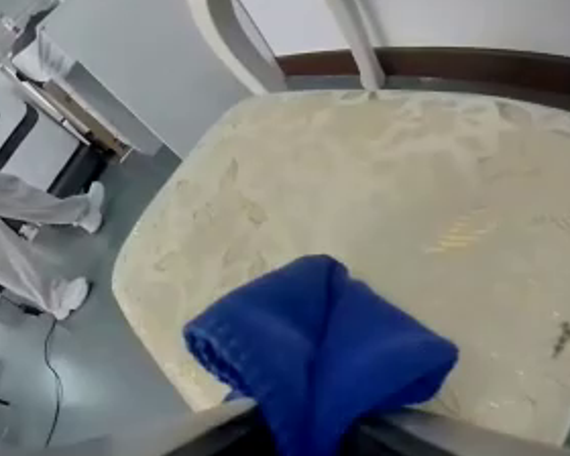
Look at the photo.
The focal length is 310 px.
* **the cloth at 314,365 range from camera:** 94 millimeters.
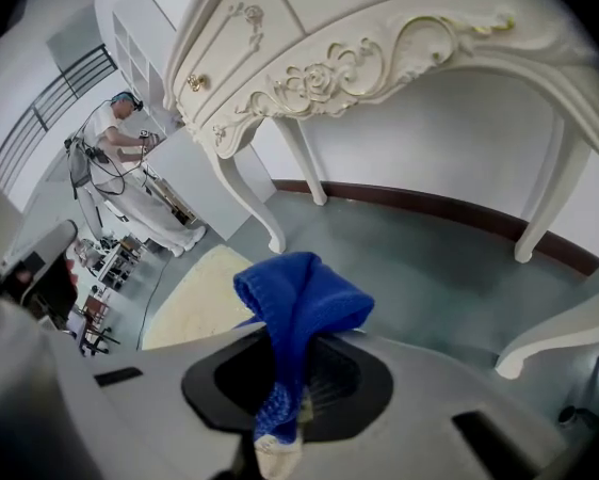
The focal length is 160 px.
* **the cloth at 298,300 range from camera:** 98 millimeters.
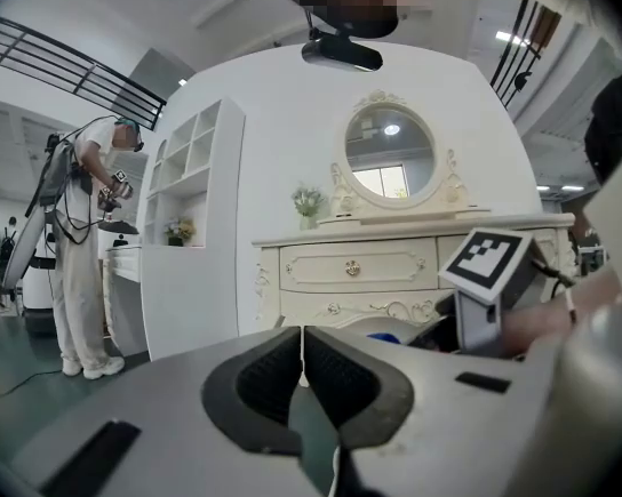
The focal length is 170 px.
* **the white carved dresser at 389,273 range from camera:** 382 millimeters.
